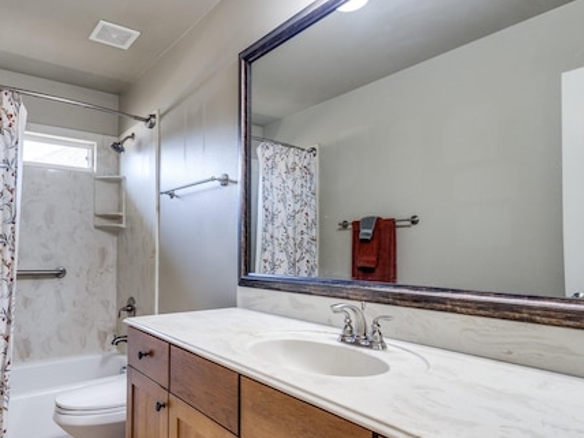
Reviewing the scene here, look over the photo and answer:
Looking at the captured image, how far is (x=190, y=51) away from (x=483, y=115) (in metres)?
1.73

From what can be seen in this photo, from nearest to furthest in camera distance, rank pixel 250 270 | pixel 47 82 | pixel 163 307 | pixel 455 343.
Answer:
pixel 455 343, pixel 250 270, pixel 163 307, pixel 47 82

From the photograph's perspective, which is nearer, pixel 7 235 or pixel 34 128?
pixel 7 235

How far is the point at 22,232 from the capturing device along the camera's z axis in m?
2.58

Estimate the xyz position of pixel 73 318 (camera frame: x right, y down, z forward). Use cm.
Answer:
(-172, 78, 274)

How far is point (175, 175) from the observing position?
2.27m

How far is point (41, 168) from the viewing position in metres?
2.69

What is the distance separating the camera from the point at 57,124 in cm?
278

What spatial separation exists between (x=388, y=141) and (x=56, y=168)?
2.57 meters

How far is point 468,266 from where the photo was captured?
1.10 m

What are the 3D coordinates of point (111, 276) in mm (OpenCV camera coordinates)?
(-1513, 479, 2984)

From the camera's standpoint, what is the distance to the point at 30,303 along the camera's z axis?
2.56 meters

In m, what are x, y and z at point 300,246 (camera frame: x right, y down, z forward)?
(0.03, 0.11, 1.57)

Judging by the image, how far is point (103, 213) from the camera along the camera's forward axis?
9.53 ft

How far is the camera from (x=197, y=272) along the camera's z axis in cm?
203

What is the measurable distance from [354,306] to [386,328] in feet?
0.48

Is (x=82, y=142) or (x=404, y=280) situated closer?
(x=404, y=280)

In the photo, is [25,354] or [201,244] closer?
[201,244]

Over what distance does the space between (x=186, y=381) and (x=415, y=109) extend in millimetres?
1087

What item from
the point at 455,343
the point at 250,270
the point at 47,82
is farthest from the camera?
the point at 47,82

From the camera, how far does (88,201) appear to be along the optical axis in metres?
2.91

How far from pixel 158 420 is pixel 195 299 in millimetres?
869

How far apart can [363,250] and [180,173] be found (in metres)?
1.31
